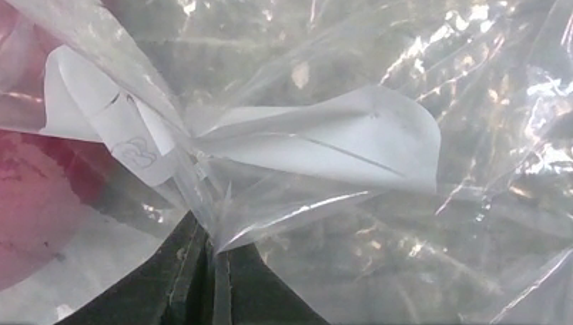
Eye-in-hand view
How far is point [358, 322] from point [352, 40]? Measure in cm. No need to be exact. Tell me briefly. Somewhere around 8 cm.
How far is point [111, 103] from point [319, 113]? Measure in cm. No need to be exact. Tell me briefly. Somewhere around 6 cm.
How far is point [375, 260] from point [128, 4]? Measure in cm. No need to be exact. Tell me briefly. Somewhere around 10 cm.
